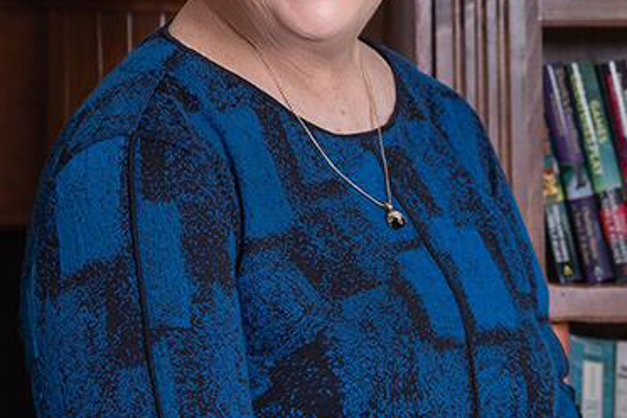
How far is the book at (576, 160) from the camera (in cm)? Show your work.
Endpoints: (546, 64), (600, 284)
Real size ≈ 33.0 cm
Size in the image = √((600 − 546)² + (284 − 64)²) = 227 px
Focal length ≈ 1300 px
Depth = focal length × real size / size in the image = 1300 × 33.0 / 227 = 189.0 cm
